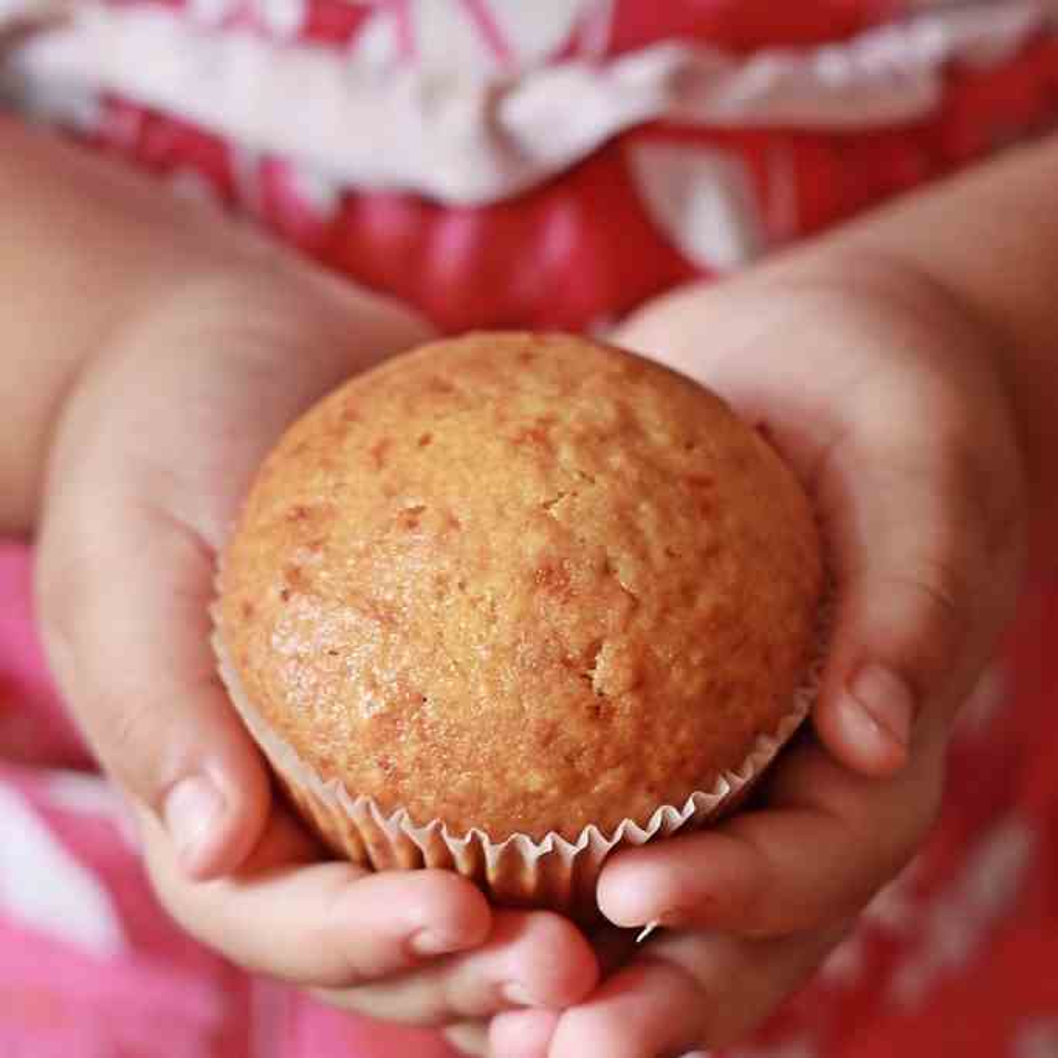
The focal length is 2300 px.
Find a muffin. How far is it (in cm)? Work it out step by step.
Pixel: (518, 608)
Opposite edges: (220, 659), (820, 561)
Apparent span = sqrt((820 - 220)^2 + (659 - 561)^2) = 608 px
Real span ≈ 6.5 cm
Depth = focal length * real span / apparent span = 2300 * 6.5 / 608 = 24.6 cm
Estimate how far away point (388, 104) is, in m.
0.321
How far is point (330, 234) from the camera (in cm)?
34.1
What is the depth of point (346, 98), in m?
0.321
